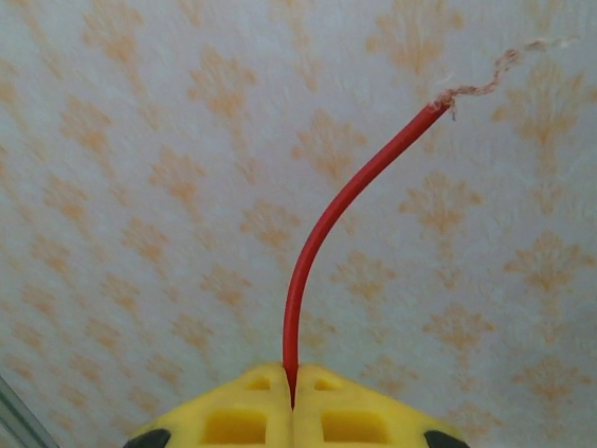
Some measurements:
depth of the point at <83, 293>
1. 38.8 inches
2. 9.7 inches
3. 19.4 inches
3
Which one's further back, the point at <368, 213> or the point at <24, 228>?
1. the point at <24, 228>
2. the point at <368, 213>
1
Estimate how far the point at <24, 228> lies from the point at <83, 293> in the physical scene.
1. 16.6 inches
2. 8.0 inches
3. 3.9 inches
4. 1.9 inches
3
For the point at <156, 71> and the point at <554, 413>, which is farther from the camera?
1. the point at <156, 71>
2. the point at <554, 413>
2
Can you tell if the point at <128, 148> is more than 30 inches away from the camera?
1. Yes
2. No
2
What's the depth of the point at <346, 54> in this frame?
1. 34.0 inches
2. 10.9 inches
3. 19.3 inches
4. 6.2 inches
2
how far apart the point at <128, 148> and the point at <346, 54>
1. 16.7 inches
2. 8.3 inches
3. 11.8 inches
2
